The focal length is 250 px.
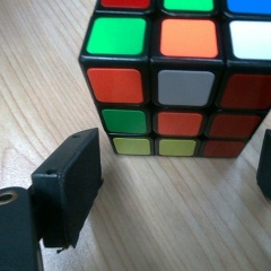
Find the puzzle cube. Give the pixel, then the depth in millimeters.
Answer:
[187, 79], 58 millimeters

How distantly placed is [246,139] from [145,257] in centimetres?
5.6

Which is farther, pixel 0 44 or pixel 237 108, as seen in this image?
pixel 0 44

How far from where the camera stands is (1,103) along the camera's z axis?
0.13m

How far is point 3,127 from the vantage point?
0.12 meters

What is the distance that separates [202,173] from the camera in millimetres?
103

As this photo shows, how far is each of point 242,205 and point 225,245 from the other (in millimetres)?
17

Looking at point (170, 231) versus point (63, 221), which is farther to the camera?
point (170, 231)

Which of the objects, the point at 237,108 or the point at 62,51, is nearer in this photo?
the point at 237,108

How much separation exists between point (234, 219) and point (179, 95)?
0.06 m

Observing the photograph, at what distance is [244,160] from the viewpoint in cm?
10.4

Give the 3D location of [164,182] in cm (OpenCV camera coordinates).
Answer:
(1.2, 2.0, 10.3)

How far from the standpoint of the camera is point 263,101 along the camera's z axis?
6.2 cm

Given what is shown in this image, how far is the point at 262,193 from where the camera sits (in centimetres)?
9.6

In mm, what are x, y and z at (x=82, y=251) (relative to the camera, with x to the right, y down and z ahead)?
(-20, 43, 92)

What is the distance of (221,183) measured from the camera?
100mm

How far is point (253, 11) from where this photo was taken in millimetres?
59

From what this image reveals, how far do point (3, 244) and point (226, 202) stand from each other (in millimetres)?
78
